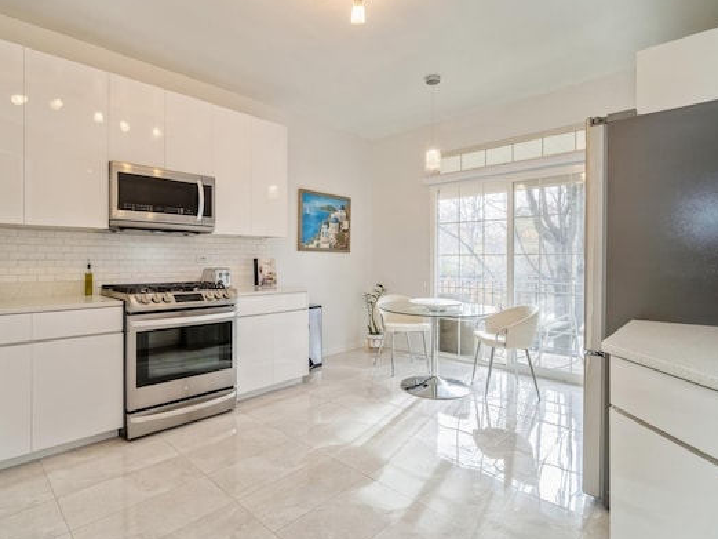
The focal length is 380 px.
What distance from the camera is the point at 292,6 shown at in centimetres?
244

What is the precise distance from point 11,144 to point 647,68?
347 centimetres

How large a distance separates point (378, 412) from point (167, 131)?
9.16 ft

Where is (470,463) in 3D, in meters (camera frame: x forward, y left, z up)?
(2.33, -0.66, -1.16)

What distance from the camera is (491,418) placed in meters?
3.00

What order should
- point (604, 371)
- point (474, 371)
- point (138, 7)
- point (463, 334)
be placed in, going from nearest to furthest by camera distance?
1. point (604, 371)
2. point (138, 7)
3. point (474, 371)
4. point (463, 334)

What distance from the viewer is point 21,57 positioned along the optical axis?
7.13 feet

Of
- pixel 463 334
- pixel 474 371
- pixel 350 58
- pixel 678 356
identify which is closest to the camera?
pixel 678 356

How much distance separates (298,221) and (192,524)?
3196 millimetres

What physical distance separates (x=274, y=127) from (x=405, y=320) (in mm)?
2377

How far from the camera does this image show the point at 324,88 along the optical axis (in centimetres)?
369

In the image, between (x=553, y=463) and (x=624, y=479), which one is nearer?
(x=624, y=479)

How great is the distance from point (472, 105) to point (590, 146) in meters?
2.49

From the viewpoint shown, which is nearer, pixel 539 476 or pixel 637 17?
pixel 539 476

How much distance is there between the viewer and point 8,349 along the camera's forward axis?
1.98m

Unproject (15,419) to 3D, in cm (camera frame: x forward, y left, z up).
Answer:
(201, 196, -86)

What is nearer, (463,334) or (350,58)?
(350,58)

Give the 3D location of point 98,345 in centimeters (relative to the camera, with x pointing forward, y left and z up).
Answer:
(233, 170, -49)

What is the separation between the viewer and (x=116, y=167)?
256 cm

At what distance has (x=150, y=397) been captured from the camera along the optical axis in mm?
2531

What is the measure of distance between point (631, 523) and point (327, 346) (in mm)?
3685

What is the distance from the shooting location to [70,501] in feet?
5.89

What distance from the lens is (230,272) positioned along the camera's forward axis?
146 inches
